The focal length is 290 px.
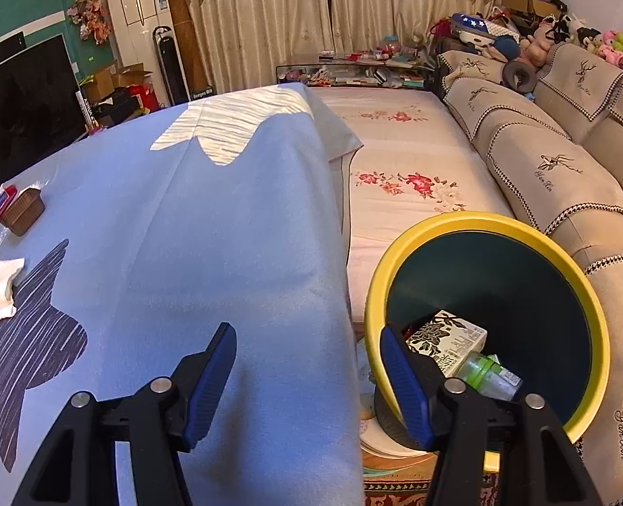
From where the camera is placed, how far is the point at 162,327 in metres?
0.146

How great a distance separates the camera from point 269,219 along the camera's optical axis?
0.197 metres

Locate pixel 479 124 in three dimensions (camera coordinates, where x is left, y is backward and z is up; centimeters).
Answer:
(-80.4, -112.0, 61.8)

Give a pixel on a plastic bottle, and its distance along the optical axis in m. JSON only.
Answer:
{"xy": [489, 373], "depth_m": 0.240}

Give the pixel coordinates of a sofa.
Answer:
(569,147)

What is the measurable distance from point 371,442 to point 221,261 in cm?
33.1

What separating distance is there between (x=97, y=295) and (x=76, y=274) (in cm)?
4.4

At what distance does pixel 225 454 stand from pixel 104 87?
2296 mm

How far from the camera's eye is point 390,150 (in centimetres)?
125.7

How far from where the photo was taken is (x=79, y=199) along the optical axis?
0.250 m

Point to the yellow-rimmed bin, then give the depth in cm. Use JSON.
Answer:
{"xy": [485, 217], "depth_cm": 24.7}

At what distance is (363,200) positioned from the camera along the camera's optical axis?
1010 millimetres

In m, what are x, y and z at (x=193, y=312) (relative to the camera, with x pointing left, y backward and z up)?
(0.067, -0.152, -0.033)

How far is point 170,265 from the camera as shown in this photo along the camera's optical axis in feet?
0.579

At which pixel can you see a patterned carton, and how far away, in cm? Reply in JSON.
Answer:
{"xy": [447, 340], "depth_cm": 29.4}

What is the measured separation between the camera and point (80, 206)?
0.795ft

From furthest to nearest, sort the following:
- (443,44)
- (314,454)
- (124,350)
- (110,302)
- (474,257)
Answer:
(443,44) → (474,257) → (110,302) → (124,350) → (314,454)

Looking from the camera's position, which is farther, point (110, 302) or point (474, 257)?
point (474, 257)

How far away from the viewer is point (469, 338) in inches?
11.24

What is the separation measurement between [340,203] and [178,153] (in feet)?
0.991

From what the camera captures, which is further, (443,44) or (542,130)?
(443,44)
